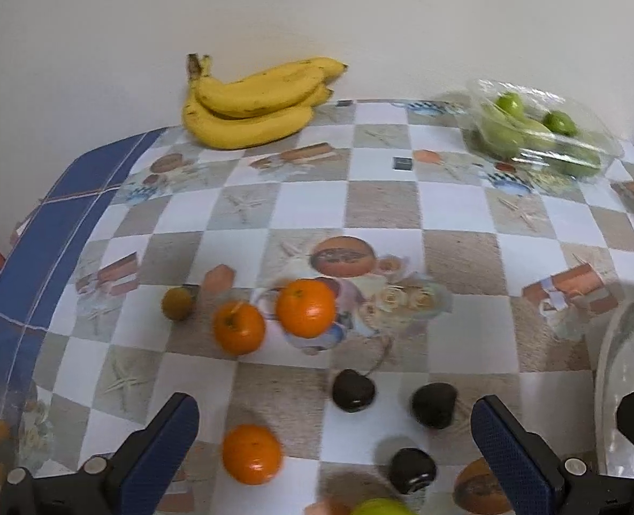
Find which of pixel column 269, row 378 and pixel column 544, row 184 lies farther from the camera.
pixel column 544, row 184
Length of the straight line joining pixel column 544, row 184 and pixel column 161, row 443?
38.4cm
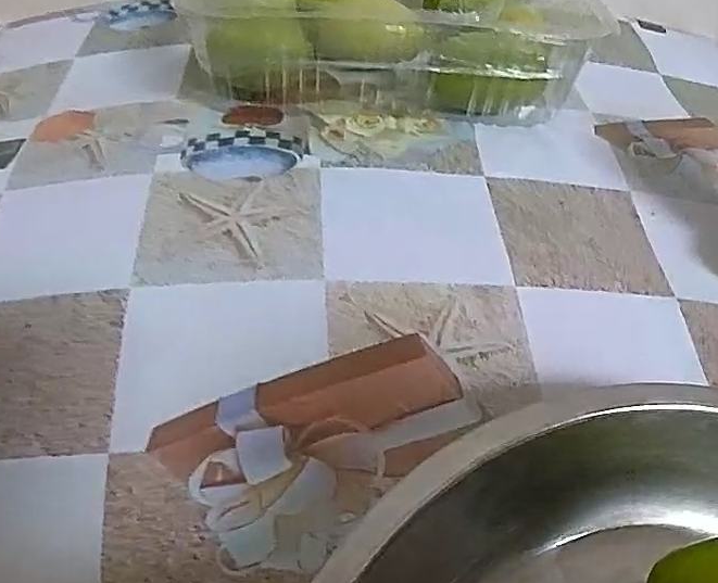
Find which of pixel column 357, row 508 and pixel column 460, row 236 lies farther from the camera.
pixel column 460, row 236
Length of the straight line joining pixel column 670, row 3 and pixel column 86, row 302?
41.1cm
